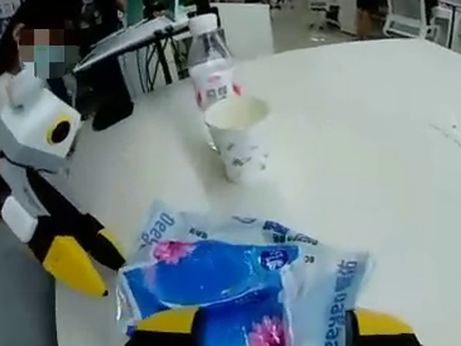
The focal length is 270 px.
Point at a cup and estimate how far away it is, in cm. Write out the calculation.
Pixel: (235, 119)
Edge pixels: (236, 96), (236, 182)
Apparent size = 182 - 96 = 86 px
Actual size ~ 9.8 cm
Distance from the camera = focal length * actual size / apparent size = 270 * 9.8 / 86 = 30.8 cm
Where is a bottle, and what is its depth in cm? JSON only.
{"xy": [210, 56], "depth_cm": 26.8}
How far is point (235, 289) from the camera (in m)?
0.17
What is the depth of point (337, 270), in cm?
20.6
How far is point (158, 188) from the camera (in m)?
0.31
